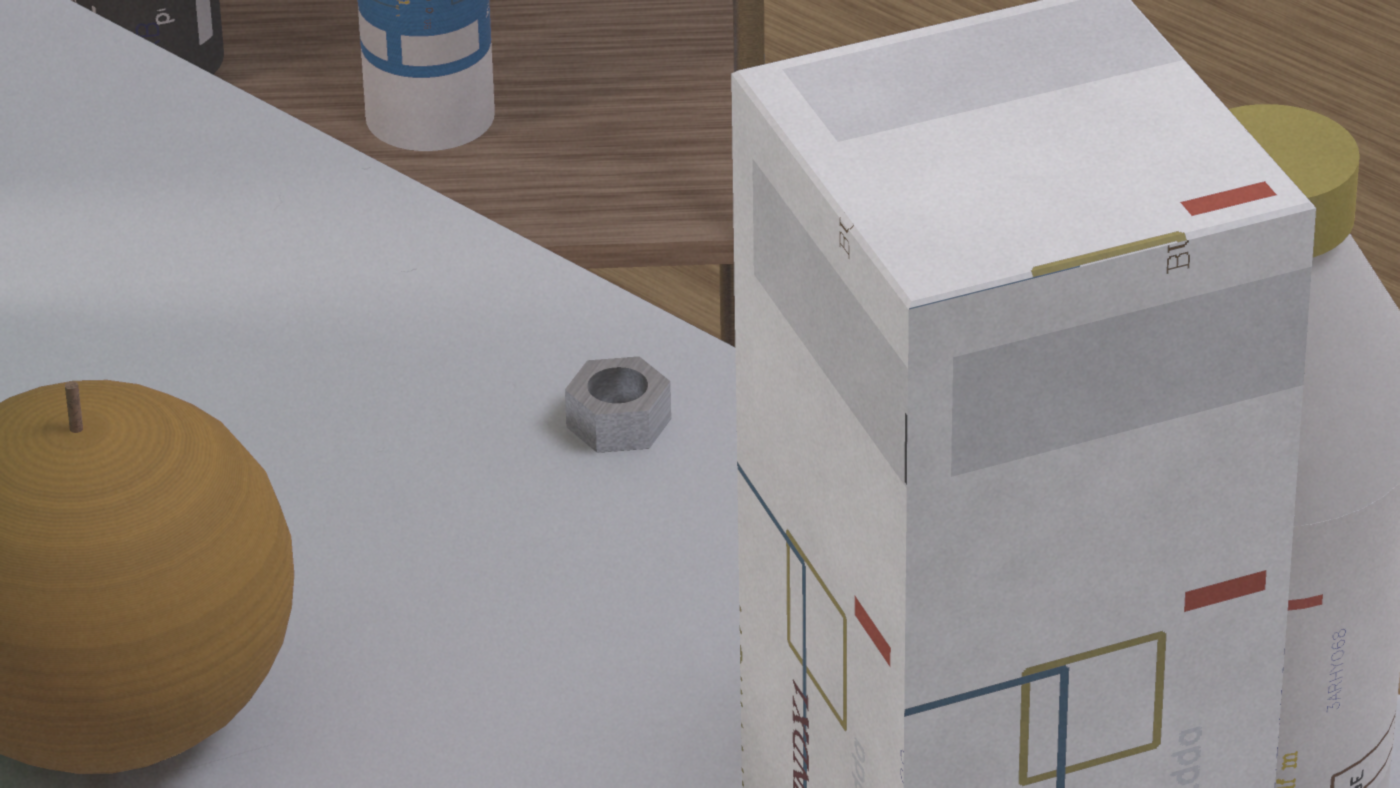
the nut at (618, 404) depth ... 40.4 in
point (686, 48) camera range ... 92.2 in
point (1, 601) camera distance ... 35.7 in
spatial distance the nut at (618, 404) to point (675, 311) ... 65.8 in
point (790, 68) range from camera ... 30.3 in
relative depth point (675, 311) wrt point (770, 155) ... 76.2 in
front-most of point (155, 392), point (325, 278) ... Point (155, 392)
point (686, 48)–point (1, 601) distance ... 57.2 in
